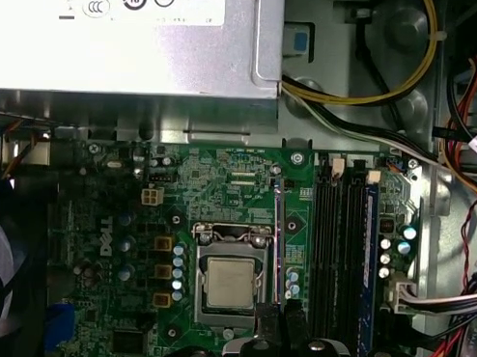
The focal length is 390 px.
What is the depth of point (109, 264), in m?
0.251
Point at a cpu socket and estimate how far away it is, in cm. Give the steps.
Location: (233, 259)
Endpoints: (226, 326), (234, 224)
Size in pixels = √((234 − 226)² + (326 − 224)²) = 102 px
Physical size ≈ 6.5 cm
Depth = focal length × physical size ÷ size in pixels = 390 × 6.5 ÷ 102 = 24.9 cm
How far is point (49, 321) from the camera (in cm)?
23.1
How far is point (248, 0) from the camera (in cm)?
10.3
